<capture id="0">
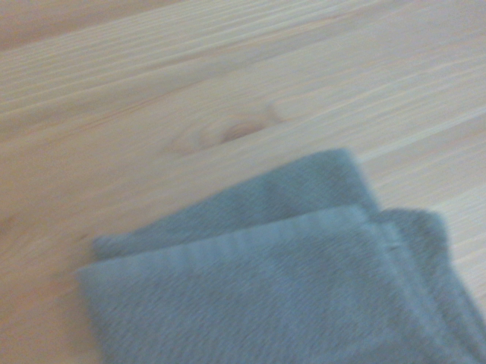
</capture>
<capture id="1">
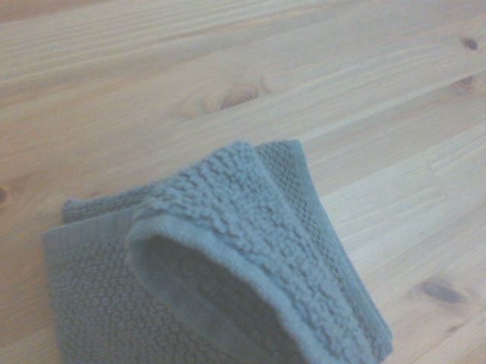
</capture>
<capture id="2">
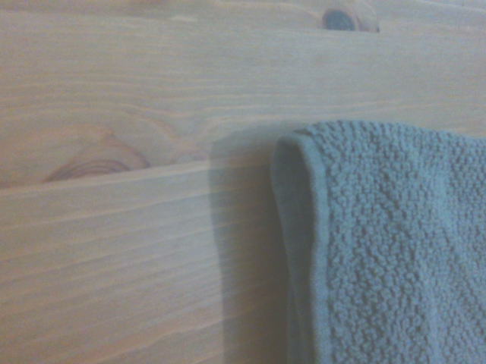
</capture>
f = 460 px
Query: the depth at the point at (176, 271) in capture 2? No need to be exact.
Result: Measured from the camera, the point at (176, 271) in capture 2 is 6 inches away.
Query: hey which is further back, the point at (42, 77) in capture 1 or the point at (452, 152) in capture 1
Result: Between the point at (42, 77) in capture 1 and the point at (452, 152) in capture 1, the greater distance from the camera belongs to the point at (452, 152) in capture 1.
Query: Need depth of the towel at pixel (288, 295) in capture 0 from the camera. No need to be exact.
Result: The distance between the lens and the towel at pixel (288, 295) in capture 0 is 10 inches.
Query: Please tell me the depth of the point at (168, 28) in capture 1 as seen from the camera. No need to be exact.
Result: Looking through the camera, the point at (168, 28) in capture 1 is about 12 inches away.
